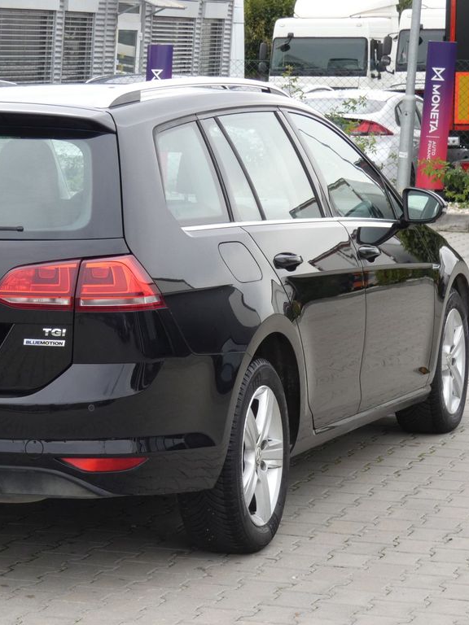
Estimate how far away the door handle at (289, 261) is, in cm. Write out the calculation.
Endpoints: (273, 257), (302, 263)
Physical span ≈ 9.2 cm
Apparent span = √((302 - 273)² + (263 - 257)²) = 30 px
Focal length ≈ 2280 px
Distance = focal length × physical span / apparent span = 2280 × 9.2 / 30 = 699.2 cm
